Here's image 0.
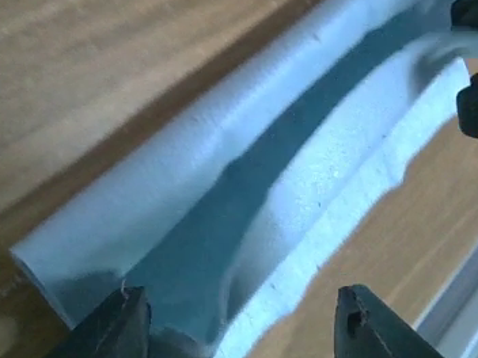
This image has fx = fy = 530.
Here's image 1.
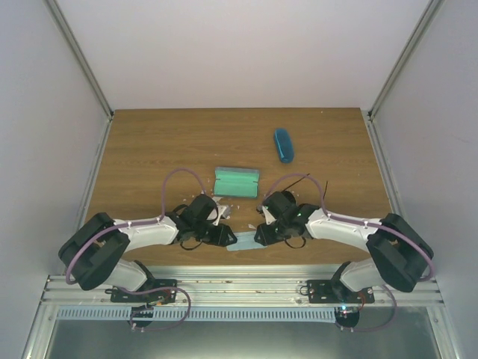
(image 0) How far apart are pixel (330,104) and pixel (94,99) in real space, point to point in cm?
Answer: 5.1 cm
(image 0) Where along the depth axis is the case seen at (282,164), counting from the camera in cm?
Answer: 10.9 cm
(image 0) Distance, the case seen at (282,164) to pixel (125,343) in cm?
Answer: 4.5 cm
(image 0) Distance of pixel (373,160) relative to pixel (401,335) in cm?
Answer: 7.1 cm
